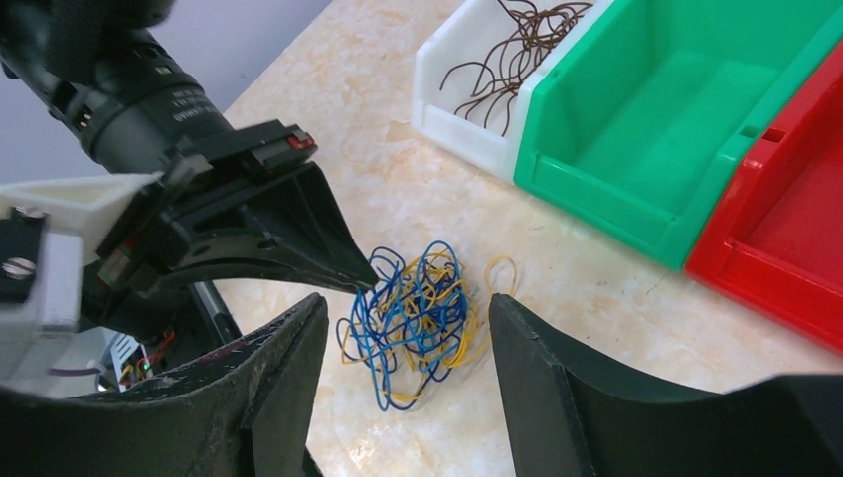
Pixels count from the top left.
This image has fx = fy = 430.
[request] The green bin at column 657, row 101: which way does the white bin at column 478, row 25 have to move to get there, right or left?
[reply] right
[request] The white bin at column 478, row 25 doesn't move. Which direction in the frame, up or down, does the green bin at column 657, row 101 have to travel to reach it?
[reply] up
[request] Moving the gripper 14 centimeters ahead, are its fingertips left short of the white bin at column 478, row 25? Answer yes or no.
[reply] yes
